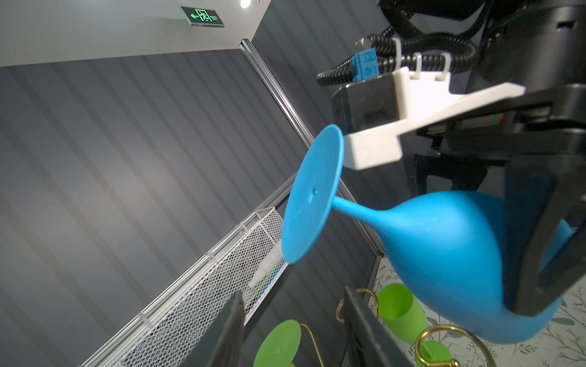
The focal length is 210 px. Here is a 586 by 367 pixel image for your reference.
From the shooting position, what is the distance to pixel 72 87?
412 mm

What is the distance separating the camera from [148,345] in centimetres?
32.8

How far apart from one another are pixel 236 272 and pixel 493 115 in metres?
0.431

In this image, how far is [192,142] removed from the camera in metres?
0.531

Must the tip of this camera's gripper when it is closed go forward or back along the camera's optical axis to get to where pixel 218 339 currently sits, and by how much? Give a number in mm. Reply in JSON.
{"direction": "back", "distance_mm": 28}

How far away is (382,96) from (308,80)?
2.213ft

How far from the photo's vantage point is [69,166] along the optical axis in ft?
1.220

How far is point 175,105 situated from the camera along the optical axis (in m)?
0.535

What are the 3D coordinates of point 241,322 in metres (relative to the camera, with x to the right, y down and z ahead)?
(-0.022, 0.056, 0.089)

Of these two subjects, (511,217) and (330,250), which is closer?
(511,217)

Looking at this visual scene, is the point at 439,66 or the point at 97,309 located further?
the point at 97,309

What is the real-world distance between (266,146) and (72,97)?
0.450 m

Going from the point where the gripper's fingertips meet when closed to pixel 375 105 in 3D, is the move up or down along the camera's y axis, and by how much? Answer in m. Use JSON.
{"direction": "up", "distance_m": 0.090}

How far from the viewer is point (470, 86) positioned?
141 mm

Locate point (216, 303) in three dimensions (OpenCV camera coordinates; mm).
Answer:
(-142, 206, 380)

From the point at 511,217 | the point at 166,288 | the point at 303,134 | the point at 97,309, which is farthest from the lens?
the point at 303,134

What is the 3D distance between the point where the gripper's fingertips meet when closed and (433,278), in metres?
0.085

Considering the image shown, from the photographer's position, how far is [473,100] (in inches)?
4.20

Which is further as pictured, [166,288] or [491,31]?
[166,288]

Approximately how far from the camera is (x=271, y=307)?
52.3 cm

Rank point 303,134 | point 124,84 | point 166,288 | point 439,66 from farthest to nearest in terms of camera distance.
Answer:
point 303,134 > point 124,84 > point 166,288 > point 439,66

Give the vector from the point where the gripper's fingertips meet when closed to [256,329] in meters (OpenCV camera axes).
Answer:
(-0.086, 0.269, 0.388)

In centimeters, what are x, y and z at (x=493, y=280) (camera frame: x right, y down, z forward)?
(10.8, 4.9, 11.1)

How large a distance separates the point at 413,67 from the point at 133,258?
1.632 ft

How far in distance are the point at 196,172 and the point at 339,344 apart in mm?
613

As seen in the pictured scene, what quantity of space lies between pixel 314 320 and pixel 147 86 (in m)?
0.728

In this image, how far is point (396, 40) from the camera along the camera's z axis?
0.406ft
